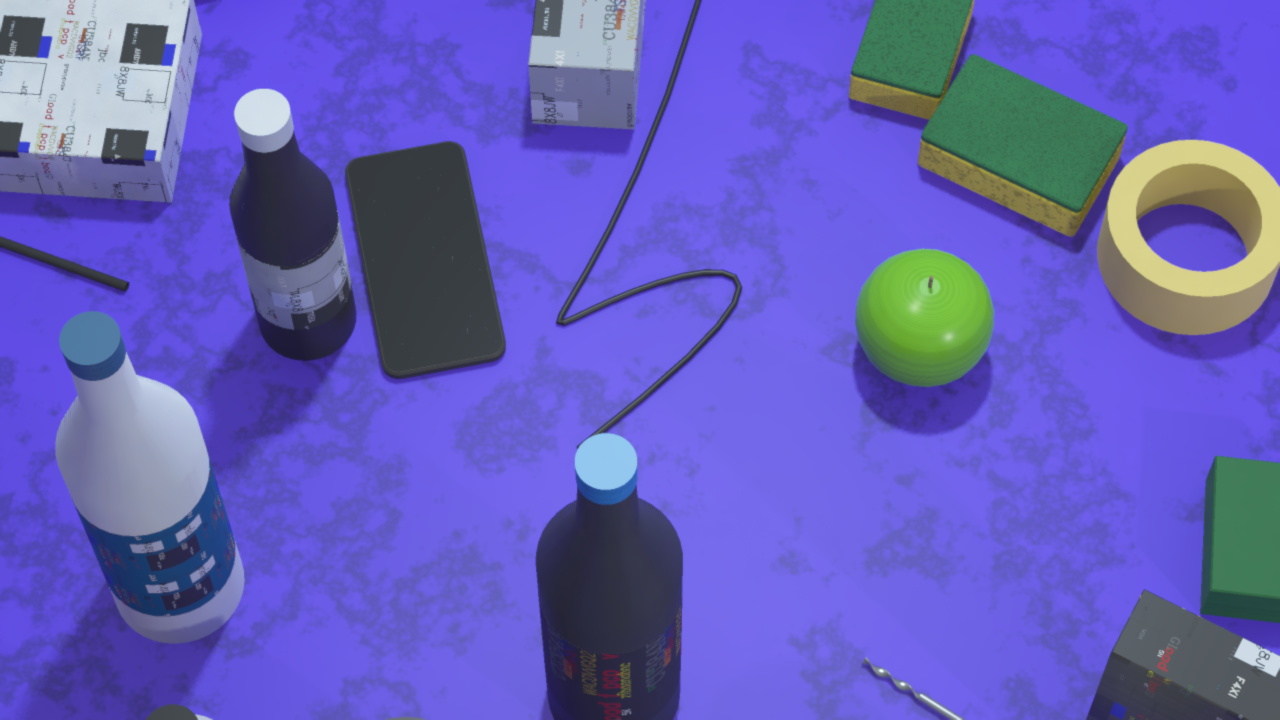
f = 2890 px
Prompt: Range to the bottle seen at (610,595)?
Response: 1.45 m.

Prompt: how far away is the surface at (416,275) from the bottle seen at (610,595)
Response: 0.38 m.

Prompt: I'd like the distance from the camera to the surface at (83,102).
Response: 1.78 m.

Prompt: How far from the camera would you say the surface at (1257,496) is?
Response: 1.67 m.

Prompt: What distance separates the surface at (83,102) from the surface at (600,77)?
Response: 0.32 m.

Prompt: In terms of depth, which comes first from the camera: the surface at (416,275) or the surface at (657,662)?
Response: The surface at (657,662).

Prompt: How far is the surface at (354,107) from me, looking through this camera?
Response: 1.83 m.

